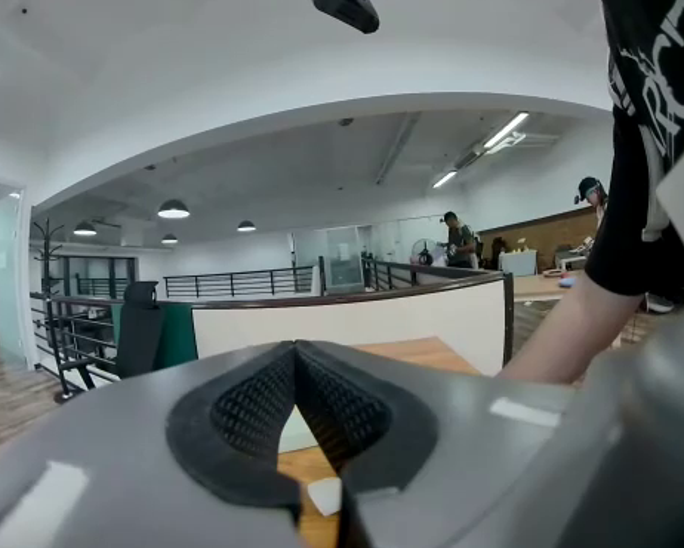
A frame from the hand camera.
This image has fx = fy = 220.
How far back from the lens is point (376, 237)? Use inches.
About 236.5 inches from the camera.
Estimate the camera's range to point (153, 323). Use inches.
Maybe 40.3 inches.
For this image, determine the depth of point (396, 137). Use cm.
That's 396.4 centimeters.
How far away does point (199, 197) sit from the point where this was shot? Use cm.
Estimated at 482.6 centimeters.
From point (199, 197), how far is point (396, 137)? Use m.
They're about 5.006 meters apart.
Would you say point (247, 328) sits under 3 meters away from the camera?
yes
